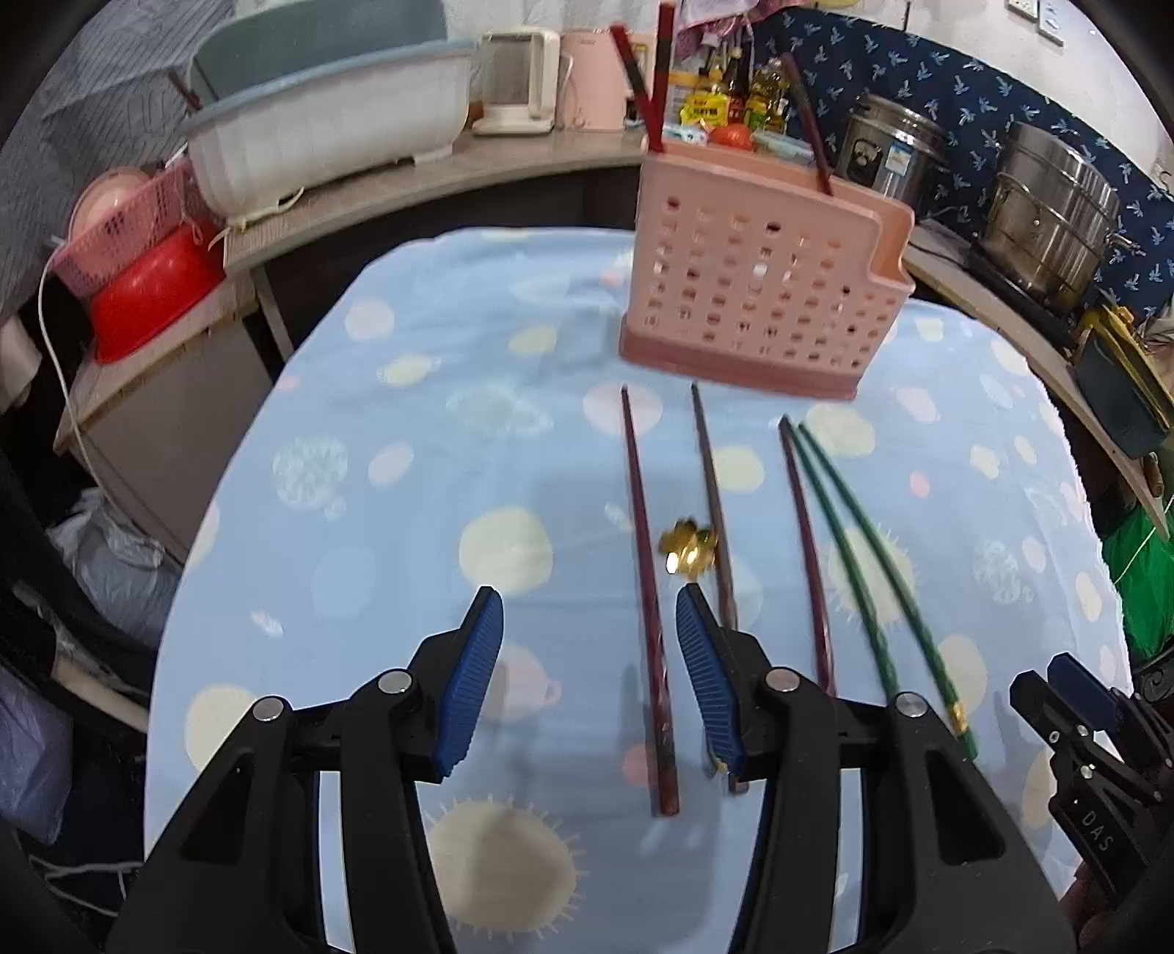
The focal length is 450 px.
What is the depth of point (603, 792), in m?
0.148
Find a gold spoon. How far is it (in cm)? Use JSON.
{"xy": [688, 547], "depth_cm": 21.2}
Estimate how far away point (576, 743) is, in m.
0.161
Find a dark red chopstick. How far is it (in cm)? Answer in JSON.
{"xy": [650, 610], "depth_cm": 19.9}
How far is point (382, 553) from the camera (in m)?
0.208
